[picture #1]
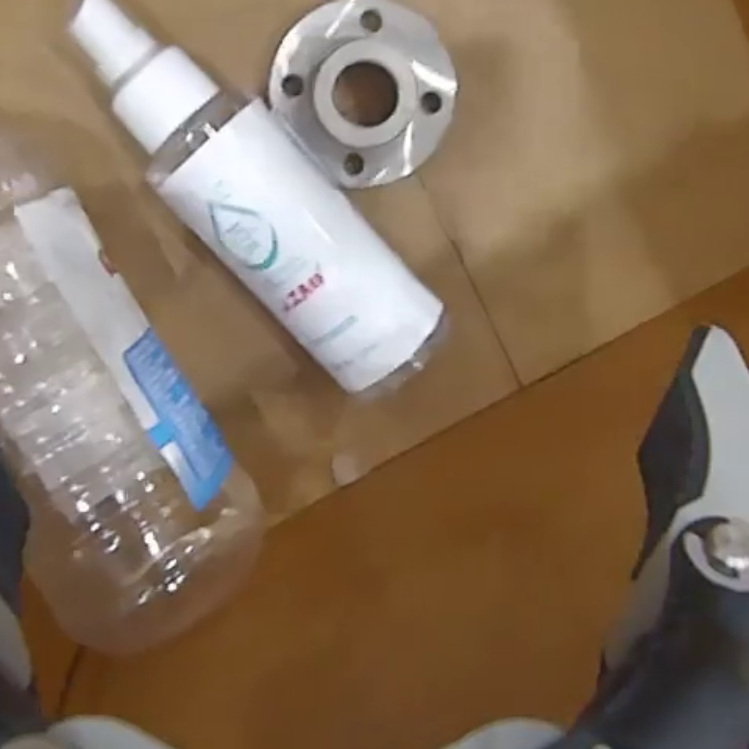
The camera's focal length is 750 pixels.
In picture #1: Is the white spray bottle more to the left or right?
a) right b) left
b
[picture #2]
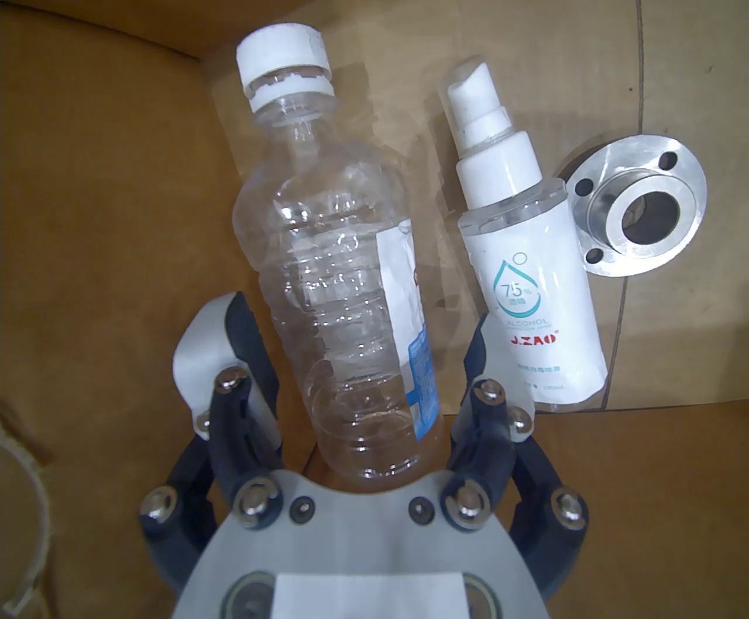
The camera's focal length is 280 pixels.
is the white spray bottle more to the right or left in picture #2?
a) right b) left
a
